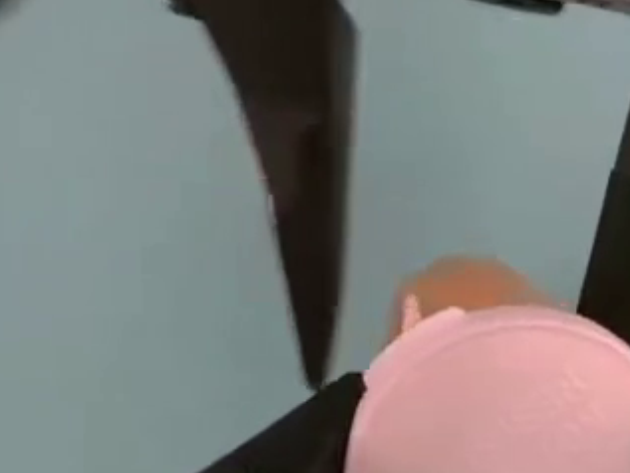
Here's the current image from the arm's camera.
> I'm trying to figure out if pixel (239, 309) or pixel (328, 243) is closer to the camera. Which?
Pixel (328, 243) is nearer the lens.
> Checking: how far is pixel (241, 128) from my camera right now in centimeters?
The depth is 34.8 centimetres.
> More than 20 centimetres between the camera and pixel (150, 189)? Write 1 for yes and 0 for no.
1
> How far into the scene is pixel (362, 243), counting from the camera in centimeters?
Its depth is about 34.2 centimetres.
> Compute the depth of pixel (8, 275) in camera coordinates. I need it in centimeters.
Its depth is about 35.2 centimetres.
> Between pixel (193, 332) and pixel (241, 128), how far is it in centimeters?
Best guess: 10.8 centimetres.
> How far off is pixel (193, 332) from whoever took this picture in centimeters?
About 34.5 centimetres.
